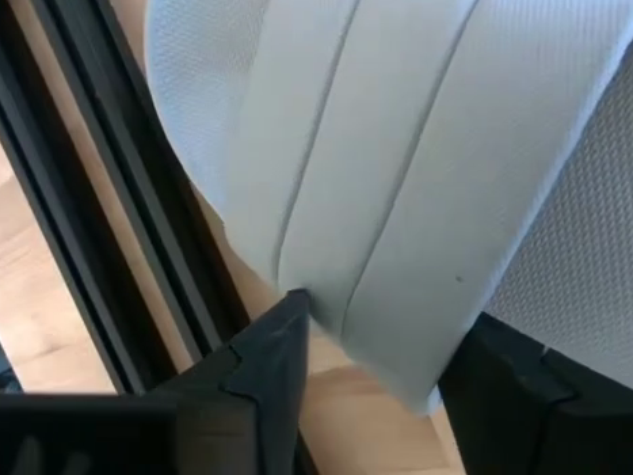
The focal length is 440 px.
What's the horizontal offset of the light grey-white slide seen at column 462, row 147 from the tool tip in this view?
1.6 centimetres right
